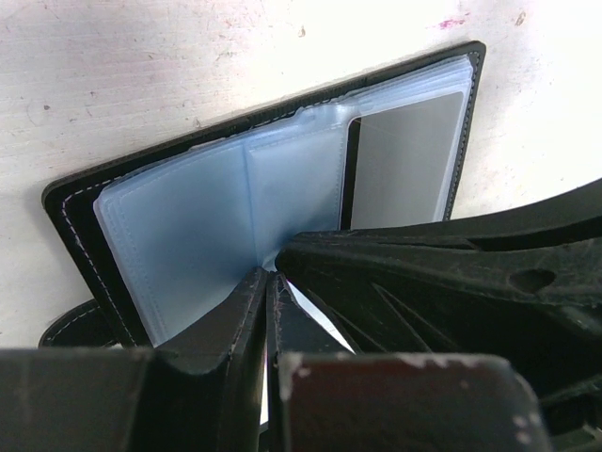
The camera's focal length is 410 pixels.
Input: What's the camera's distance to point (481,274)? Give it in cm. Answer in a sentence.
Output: Point (481,274) is at a depth of 10.8 centimetres.
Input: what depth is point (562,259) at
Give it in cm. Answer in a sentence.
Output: Point (562,259) sits 10.0 centimetres from the camera.
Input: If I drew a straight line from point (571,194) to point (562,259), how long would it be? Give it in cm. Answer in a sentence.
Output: The Euclidean distance from point (571,194) to point (562,259) measures 3.0 centimetres.
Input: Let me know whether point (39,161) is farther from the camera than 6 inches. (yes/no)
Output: No
